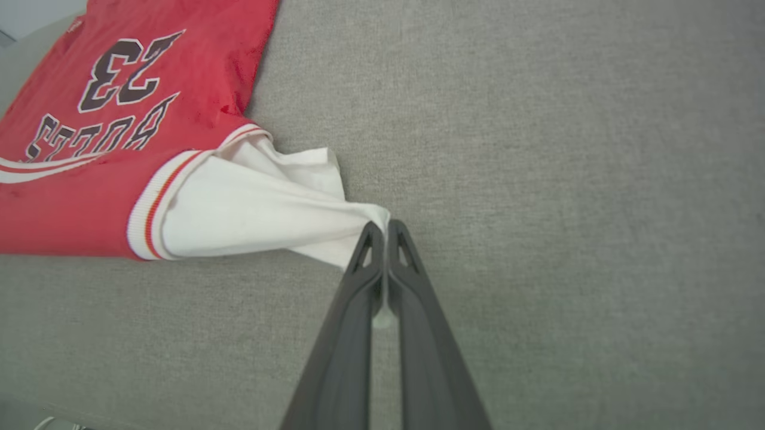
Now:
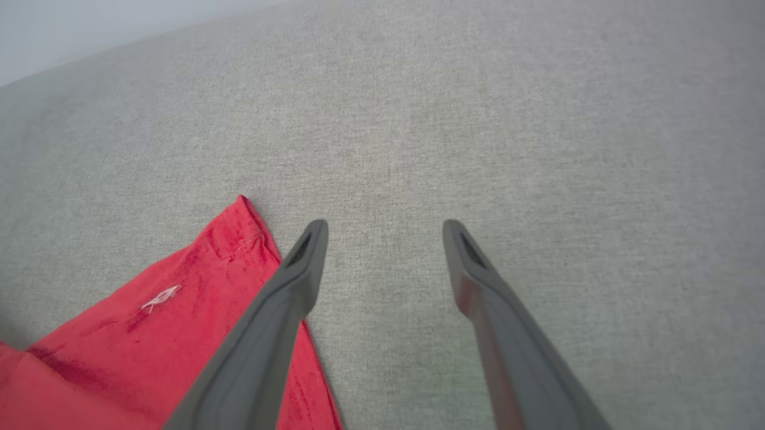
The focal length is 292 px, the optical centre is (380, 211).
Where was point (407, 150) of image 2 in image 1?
[418, 16]
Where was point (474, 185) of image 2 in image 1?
[479, 37]
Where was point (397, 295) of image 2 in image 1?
[407, 125]
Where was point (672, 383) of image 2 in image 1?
[664, 181]
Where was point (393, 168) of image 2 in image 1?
[405, 30]
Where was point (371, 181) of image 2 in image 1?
[384, 41]
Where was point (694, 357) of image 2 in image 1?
[684, 160]
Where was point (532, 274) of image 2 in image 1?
[532, 100]
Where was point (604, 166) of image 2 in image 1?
[600, 18]
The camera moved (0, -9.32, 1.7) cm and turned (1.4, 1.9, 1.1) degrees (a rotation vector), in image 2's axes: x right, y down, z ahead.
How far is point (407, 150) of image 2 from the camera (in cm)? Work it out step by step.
Match in image 1: (418, 16)
Lens distortion: small
With the camera's turn undone = (418, 16) rotated by (-1.4, -1.9, -1.1) degrees = (404, 26)
Parallax in y = 26 - 150 = -124 px
Pixels from centre = 26 - 211 = -185 px
Depth = (focal length · move down - pixels from centre · move ahead) / parallax = (292 · (-9.32) - (-185) · 1.7) / (-124) = (-2721.44 - (-314.5)) / (-124) = -2406.94 / (-124) = 19.4 cm
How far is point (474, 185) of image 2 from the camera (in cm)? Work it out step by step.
Match in image 1: (479, 37)
Lens distortion: small
With the camera's turn undone = (479, 37) rotated by (-1.4, -1.9, -1.1) degrees = (464, 47)
Parallax in y = 47 - 185 = -138 px
Pixels from centre = 47 - 211 = -164 px
Depth = (focal length · move down - pixels from centre · move ahead) / parallax = (292 · (-9.32) - (-164) · 1.7) / (-138) = (-2721.44 - (-278.8)) / (-138) = -2442.64 / (-138) = 17.7 cm
